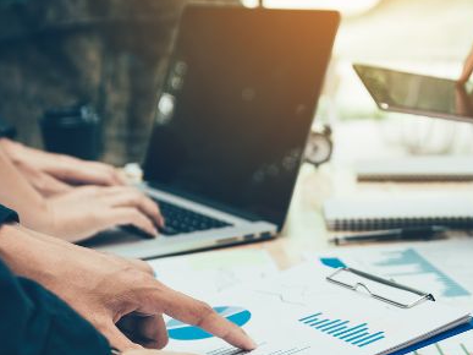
How far from the camera would you say the laptop at (230,127) is? Tell me briefly.
I'd say 97.0 centimetres.
How far from the camera would you say the document page with graph at (287,343) is? Tell me briefly.
I'd say 61.5 centimetres.
How far from the camera would you say the point at (188,94) is? Tell me briefly.
I'd say 102.4 centimetres.
